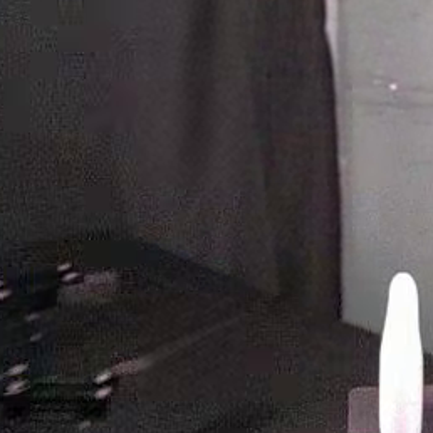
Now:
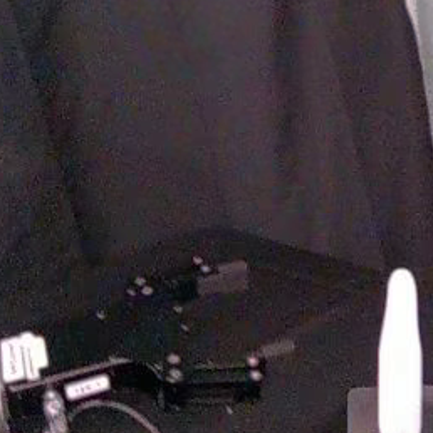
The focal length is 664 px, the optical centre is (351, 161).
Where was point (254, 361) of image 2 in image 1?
[104, 378]
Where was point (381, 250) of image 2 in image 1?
[277, 271]
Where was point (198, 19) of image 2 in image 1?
[111, 16]
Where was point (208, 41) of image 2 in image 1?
[120, 39]
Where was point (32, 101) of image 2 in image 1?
out of view
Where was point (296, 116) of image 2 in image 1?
[203, 126]
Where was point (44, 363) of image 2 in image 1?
out of view
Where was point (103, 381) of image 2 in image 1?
out of view
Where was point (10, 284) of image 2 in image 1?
out of view
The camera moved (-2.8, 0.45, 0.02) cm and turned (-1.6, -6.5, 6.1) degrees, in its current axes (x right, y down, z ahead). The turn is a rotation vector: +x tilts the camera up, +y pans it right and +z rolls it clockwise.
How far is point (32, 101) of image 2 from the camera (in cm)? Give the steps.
Match in image 1: out of view, so can't triangulate
Depth by eye ≈ 75.7 cm
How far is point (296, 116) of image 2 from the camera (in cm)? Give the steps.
Match in image 1: (203, 126)
Lens distortion: small
Without the rotation = (203, 126) rotated by (1.6, 6.5, -6.1) degrees = (276, 120)
Disparity in x = 276 - 296 = -20 px
Pixels from centre = 276 - 351 = -75 px
Depth = (focal length * move right - pixels from centre * move ahead) / disparity = (664 * (-2.8) - (-75) * 0.02) / (-20) = (-1859.2 - (-1.5)) / (-20) = -1857.7 / (-20) = 92.9 cm
